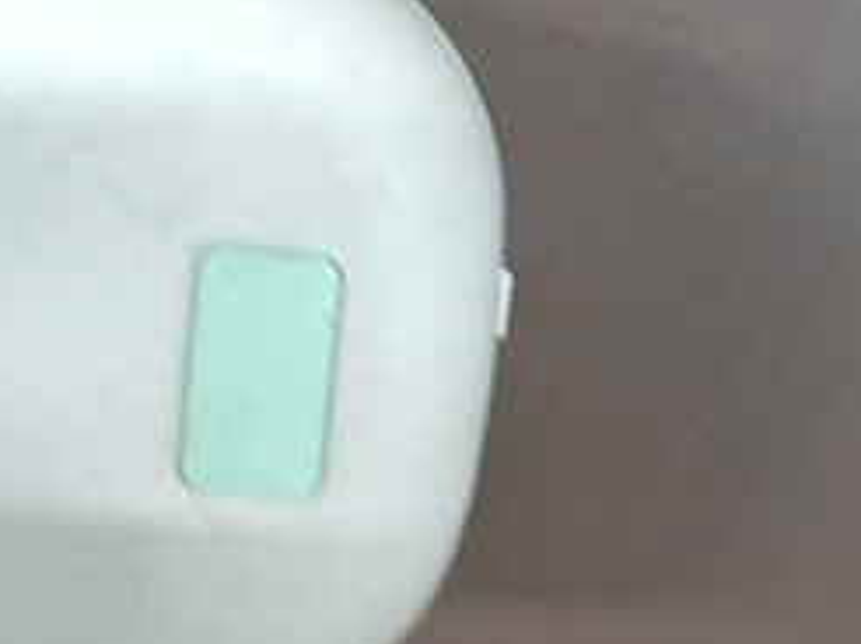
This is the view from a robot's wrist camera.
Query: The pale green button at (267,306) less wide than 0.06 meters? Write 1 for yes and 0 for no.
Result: 1
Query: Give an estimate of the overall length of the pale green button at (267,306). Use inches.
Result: 1.7 inches
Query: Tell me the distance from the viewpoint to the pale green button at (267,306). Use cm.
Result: 23.4 centimeters
